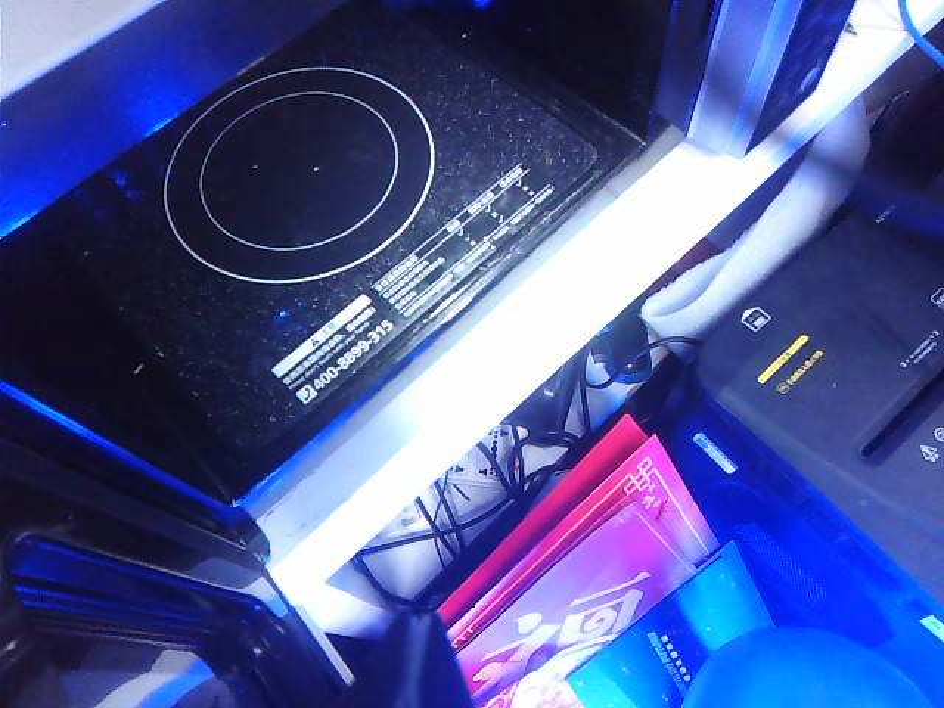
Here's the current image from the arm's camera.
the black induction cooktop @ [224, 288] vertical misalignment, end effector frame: 6 centimeters down
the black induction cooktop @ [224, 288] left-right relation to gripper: Left
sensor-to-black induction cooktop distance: 36 centimeters
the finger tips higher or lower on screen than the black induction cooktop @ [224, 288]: Lower
